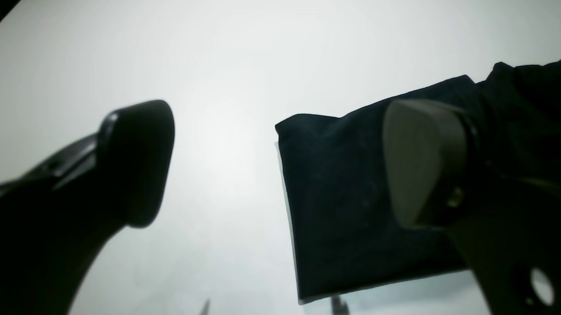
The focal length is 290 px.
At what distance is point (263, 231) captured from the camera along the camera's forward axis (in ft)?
0.881

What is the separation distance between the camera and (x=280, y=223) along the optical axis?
272mm

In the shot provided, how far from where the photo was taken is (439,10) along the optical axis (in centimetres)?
47.1

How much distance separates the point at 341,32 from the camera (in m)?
0.456

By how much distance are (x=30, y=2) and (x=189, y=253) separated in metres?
0.740

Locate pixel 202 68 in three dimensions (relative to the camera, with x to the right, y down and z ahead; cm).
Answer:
(-11.4, -13.1, 43.1)

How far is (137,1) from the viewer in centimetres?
59.7

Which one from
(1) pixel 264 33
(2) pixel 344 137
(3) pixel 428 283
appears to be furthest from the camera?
(1) pixel 264 33

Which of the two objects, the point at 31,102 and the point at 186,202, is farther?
the point at 31,102

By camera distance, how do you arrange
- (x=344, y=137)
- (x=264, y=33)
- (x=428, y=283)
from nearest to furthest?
(x=428, y=283), (x=344, y=137), (x=264, y=33)

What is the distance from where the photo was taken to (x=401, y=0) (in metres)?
0.504

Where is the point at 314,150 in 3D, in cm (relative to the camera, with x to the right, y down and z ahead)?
(3.6, -0.8, 31.2)

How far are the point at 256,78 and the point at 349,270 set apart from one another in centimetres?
27.5

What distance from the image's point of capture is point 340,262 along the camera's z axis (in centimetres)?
24.2

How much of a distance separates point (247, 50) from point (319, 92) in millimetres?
152

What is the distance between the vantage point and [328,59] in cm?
41.5

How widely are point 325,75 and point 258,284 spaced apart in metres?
0.275

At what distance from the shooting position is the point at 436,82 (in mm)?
365

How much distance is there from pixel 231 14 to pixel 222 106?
0.817 feet

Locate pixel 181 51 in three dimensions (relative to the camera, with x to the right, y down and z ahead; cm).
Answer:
(-15.7, -17.0, 46.5)

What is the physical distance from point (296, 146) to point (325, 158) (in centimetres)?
3.5

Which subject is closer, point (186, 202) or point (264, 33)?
point (186, 202)

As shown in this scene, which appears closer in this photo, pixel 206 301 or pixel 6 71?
pixel 206 301
